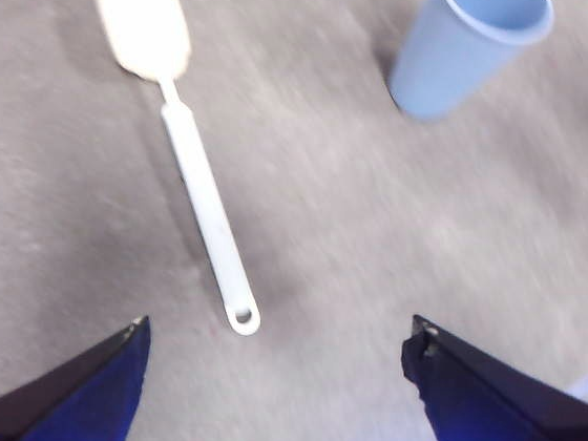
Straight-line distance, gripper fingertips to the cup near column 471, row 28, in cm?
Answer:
26.2 centimeters
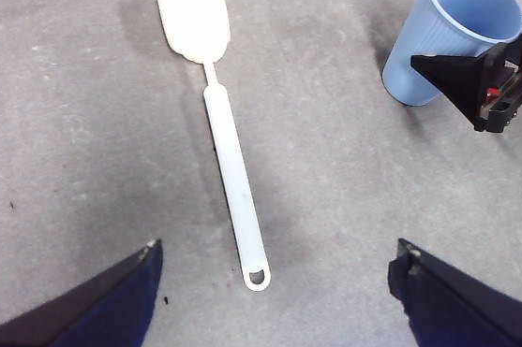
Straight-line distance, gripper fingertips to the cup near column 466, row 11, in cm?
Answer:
34.3 centimeters
